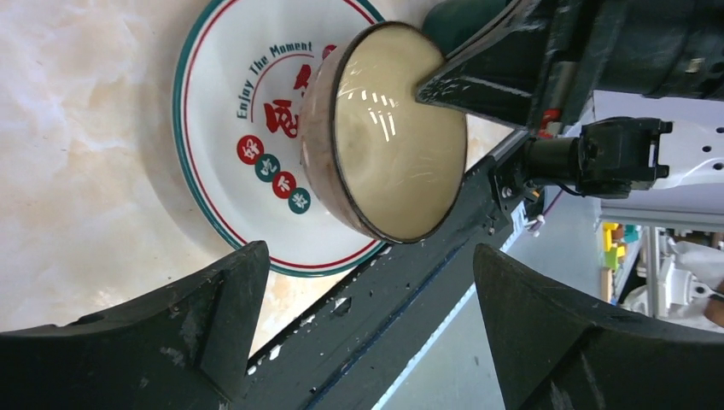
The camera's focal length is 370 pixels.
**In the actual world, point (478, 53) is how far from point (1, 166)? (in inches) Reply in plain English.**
Measured in 3D, the distance from point (478, 53) to point (1, 166) is 9.7 inches.

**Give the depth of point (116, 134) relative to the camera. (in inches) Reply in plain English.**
From the lens, point (116, 134) is about 7.3 inches away.

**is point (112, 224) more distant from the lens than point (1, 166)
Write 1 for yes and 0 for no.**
1

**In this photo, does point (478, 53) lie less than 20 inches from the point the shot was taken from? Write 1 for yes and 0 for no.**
1

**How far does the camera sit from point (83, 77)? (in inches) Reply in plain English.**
Point (83, 77) sits 6.9 inches from the camera.

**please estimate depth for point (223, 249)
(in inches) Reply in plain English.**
In camera coordinates, point (223, 249) has a depth of 9.0 inches.

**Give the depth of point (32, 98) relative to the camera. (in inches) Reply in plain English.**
From the lens, point (32, 98) is about 6.4 inches away.

